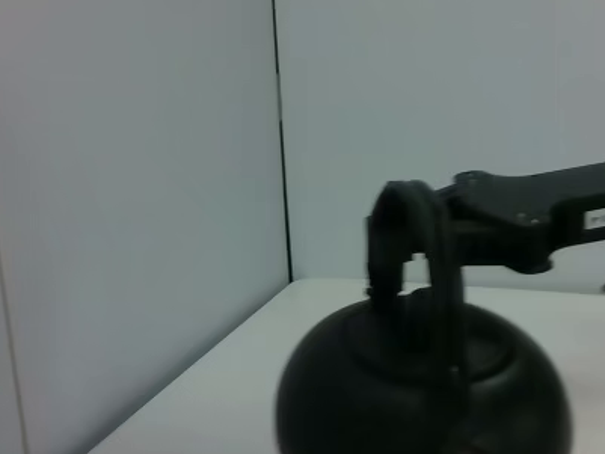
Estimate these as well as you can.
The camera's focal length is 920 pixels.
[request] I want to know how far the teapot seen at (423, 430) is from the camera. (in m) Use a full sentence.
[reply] Measured from the camera, the teapot seen at (423, 430) is 0.370 m away.
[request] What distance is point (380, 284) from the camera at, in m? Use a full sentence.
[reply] Looking through the camera, point (380, 284) is about 0.420 m away.
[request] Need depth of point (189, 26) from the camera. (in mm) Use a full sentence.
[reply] The distance between the lens and point (189, 26) is 690 mm.
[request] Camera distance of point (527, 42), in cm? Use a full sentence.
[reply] In this image, the depth of point (527, 42) is roughly 76.7 cm.
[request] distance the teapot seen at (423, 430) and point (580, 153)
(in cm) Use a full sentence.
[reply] The segment joining the teapot seen at (423, 430) and point (580, 153) has a length of 47.2 cm.
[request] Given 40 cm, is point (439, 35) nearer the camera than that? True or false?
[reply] false
